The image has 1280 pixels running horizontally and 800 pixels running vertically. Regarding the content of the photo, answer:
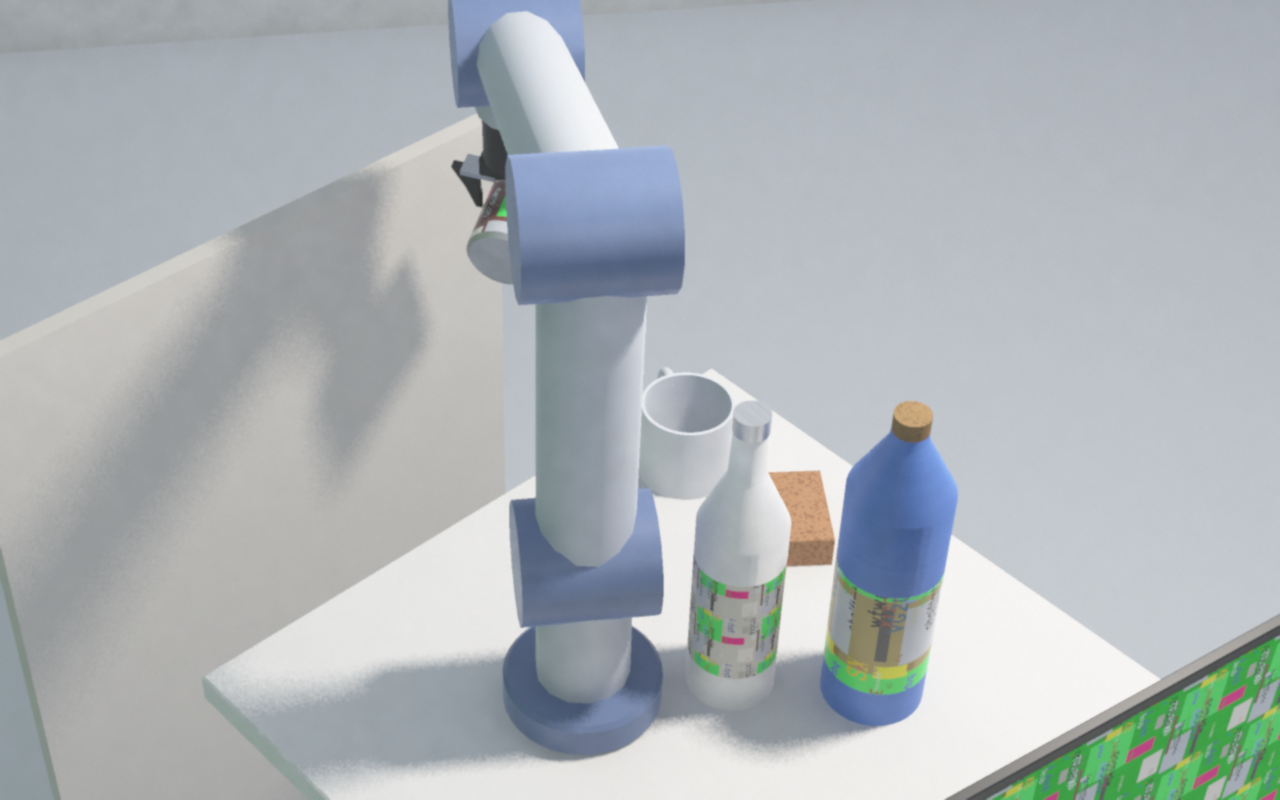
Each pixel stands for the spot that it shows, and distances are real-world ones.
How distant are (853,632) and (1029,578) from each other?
4.564 feet

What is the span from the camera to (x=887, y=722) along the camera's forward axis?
5.837 ft

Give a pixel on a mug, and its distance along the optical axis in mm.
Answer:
(682, 453), 1939 mm

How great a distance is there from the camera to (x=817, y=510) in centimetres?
192.5

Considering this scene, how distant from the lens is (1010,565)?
3.072m

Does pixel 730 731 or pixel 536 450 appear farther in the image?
pixel 730 731

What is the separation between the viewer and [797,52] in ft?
13.426

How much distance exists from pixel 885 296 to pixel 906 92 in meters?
0.625

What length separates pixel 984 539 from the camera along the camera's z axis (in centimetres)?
311.0

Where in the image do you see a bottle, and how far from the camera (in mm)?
(738,573), 1680 mm

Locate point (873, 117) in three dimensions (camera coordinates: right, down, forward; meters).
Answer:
(0.432, -0.522, 3.932)

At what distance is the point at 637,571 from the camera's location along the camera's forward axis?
1642 mm

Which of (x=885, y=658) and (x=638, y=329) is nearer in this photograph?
(x=638, y=329)

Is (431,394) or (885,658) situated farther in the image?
(431,394)

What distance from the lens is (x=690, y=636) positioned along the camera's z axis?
1.769m

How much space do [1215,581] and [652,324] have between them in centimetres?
97.9

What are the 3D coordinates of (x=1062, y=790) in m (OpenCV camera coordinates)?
(0.248, 0.229, 1.248)

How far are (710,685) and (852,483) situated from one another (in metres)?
0.238

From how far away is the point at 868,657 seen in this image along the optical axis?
68.01 inches
